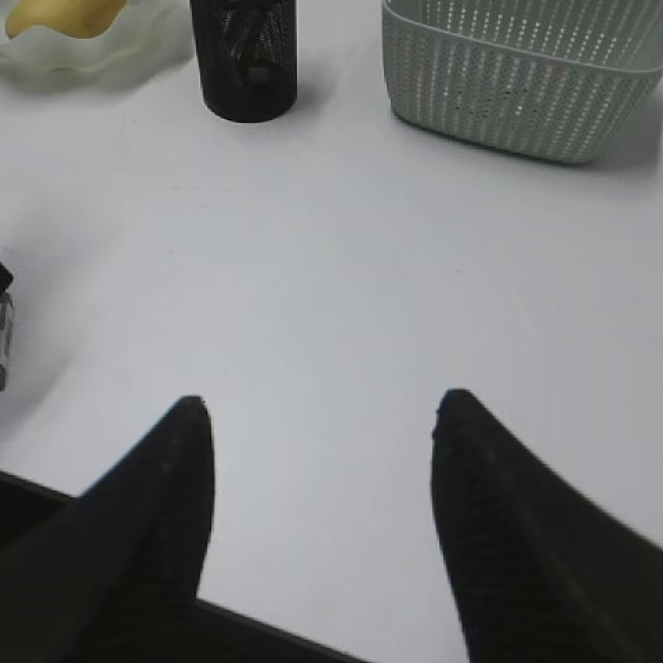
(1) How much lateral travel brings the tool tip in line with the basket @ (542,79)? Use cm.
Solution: 14.9 cm to the right.
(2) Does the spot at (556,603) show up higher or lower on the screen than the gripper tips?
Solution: Lower.
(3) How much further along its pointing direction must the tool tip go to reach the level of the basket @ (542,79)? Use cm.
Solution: 36.8 cm.
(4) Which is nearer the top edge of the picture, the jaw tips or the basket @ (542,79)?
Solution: The basket @ (542,79).
